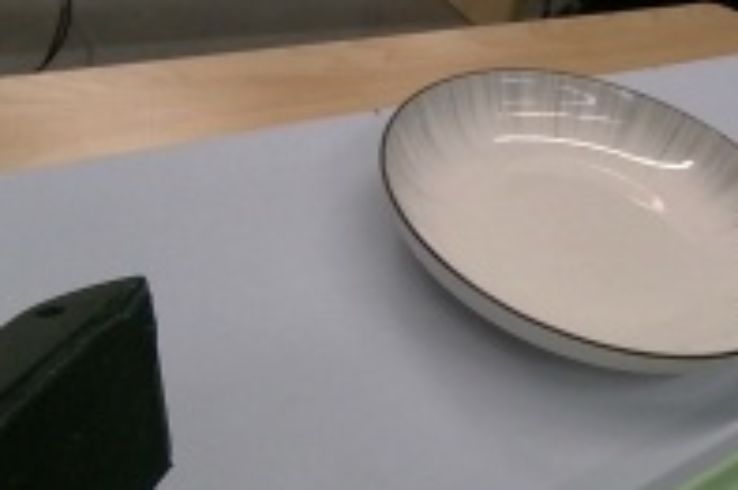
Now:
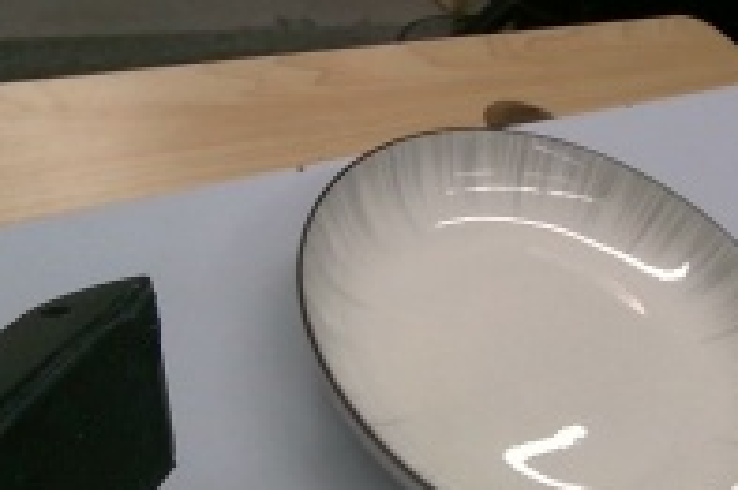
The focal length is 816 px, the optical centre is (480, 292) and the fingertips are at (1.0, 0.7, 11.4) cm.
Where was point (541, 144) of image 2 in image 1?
[574, 80]
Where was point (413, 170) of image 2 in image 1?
[468, 99]
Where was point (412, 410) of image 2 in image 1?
[479, 267]
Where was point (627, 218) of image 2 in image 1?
[652, 135]
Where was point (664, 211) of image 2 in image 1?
[683, 129]
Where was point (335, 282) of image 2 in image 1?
[410, 179]
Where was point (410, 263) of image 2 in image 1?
[467, 172]
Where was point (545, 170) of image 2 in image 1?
[579, 100]
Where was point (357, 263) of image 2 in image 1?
[426, 168]
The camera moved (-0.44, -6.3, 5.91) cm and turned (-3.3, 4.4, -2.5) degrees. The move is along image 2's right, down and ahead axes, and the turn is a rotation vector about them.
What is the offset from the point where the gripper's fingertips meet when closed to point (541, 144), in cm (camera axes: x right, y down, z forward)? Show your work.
Same point in image 1: (574, 80)
Lens distortion: small
With the camera's turn undone = (574, 80) rotated by (3.3, -4.4, 2.5) degrees = (522, 34)
Parallax in y = 34 - 144 = -110 px
Pixels from centre = 34 - 292 = -258 px
Depth = (focal length * move down - pixels from centre * move ahead) / parallax = (816 * (-6.3) - (-258) * 5.91) / (-110) = (-5140.8 - (-1524.78)) / (-110) = -3616.02 / (-110) = 32.9 cm
Right of the camera = (x - centre x) * depth / focal length = (541 - 480) * 32.9 / 816 = 2.5 cm
Down from the camera = (y - centre y) * depth / focal length = (144 - 292) * 32.9 / 816 = -6.0 cm
From the fingertips = (right, down, depth) - fingertips = (2.5, -6.0, 32.9) - (1.0, 0.7, 11.4) = (1.5, -6.7, 21.5) cm
Between the fingers? no
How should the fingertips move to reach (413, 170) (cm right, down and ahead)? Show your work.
Same point in image 1: (468, 99)
Lens distortion: small
With the camera's turn undone = (468, 99) rotated by (3.3, -4.4, 2.5) degrees = (414, 46)
Parallax in y = 46 - 170 = -124 px
Pixels from centre = 46 - 292 = -246 px
Depth = (focal length * move down - pixels from centre * move ahead) / parallax = (816 * (-6.3) - (-246) * 5.91) / (-124) = (-5140.8 - (-1453.86)) / (-124) = -3686.94 / (-124) = 29.7 cm
Right of the camera = (x - centre x) * depth / focal length = (413 - 480) * 29.7 / 816 = -2.4 cm
Down from the camera = (y - centre y) * depth / focal length = (170 - 292) * 29.7 / 816 = -4.4 cm
From the fingertips = (right, down, depth) - fingertips = (-2.4, -4.4, 29.7) - (1.0, 0.7, 11.4) = (-3.4, -5.1, 18.3) cm
Between the fingers? no
